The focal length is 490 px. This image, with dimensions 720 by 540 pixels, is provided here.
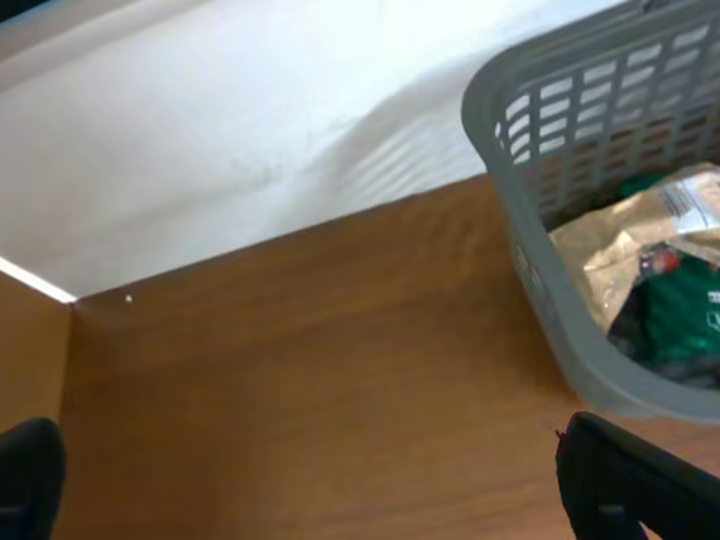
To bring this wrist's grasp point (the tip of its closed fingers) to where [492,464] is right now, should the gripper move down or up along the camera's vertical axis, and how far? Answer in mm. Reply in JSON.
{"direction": "down", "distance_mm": 171}

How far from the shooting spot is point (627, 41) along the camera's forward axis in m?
0.40

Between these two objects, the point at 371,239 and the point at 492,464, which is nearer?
the point at 492,464

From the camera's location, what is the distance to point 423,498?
52.4 cm

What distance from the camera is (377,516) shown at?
20.72 inches

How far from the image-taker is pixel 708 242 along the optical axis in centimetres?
45.1

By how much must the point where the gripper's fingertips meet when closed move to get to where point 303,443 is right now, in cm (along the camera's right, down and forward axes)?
(-6.1, 17.5, 48.7)

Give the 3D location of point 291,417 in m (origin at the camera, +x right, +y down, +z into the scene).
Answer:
(-0.086, 0.183, 0.599)

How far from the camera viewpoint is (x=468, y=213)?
0.67 metres

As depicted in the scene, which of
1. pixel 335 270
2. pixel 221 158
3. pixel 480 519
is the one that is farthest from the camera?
pixel 335 270

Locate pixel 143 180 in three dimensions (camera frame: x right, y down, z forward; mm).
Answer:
(-266, -110, 579)

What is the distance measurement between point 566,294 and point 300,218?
460mm

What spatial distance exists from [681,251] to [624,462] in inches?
18.67

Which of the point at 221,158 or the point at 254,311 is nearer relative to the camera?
the point at 221,158

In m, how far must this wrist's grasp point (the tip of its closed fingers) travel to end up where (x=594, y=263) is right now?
0.46

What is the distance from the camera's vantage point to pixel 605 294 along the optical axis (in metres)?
0.47

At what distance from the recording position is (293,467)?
572mm

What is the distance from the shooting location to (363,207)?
708 mm

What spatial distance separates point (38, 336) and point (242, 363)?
33.0 cm

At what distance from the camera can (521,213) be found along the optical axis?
336 millimetres

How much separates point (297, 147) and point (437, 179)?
8.21 inches

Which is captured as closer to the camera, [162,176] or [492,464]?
[492,464]

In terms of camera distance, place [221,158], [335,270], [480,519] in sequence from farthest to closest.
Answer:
1. [335,270]
2. [221,158]
3. [480,519]

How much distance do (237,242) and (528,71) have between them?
1.539 ft

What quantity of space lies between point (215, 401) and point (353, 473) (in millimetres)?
209

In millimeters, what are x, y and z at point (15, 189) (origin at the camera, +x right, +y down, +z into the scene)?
(-410, -96, 548)

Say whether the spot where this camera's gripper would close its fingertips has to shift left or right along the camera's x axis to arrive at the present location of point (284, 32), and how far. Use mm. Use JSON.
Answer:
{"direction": "left", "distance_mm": 63}
